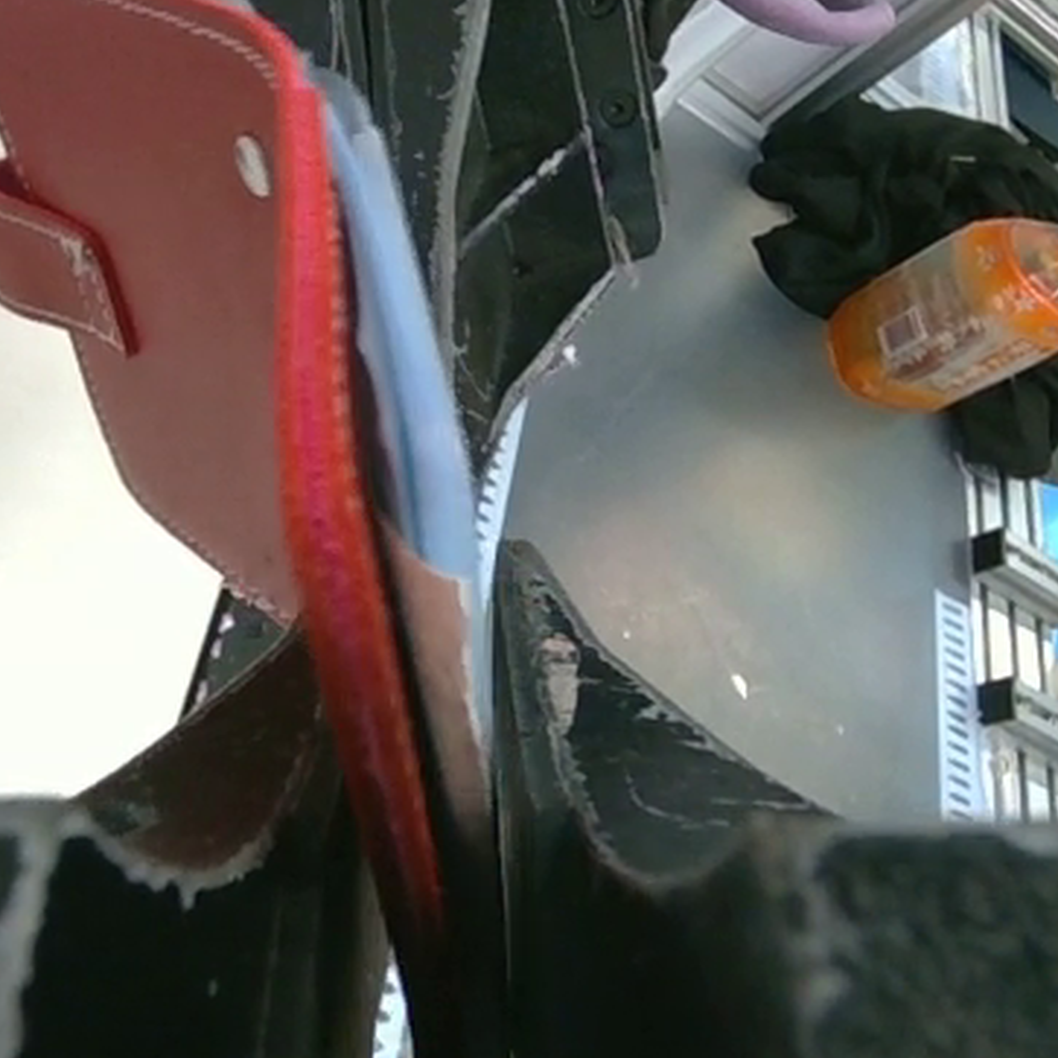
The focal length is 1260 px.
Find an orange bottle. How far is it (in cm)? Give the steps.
Position in the image: (974, 310)
Opposite edges: (955, 234), (1021, 367)
Apparent size = sqrt((1021 - 955)**2 + (367 - 234)**2) = 148 px
Actual size ~ 9.6 cm
Distance = focal length * actual size / apparent size = 1260 * 9.6 / 148 = 81.7 cm
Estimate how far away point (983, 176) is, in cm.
91.6
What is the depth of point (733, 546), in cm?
74.6
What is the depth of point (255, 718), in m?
0.091
